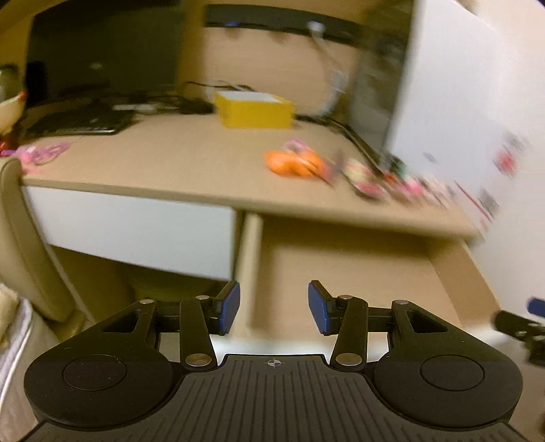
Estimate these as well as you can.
Now find how far the spot at (162, 221) is from the spot at (333, 152). Report lengths in m.
0.430 m.
Measure how much further back the spot at (333, 152) is relative to the spot at (162, 221). Report lengths in m.
0.228 m.
Give me the direct distance from the spot at (443, 162) to the spot at (202, 435). Report lengths in m.
0.606 m.
Can you estimate how far the spot at (454, 131) is from the spot at (138, 36)? Report lengths in m.
0.865 m.
Nearer to camera: the spot at (138, 36), or the spot at (202, 435)?
The spot at (202, 435).
Report the depth value at the spot at (443, 162). Report lengths in m.
0.463 m.
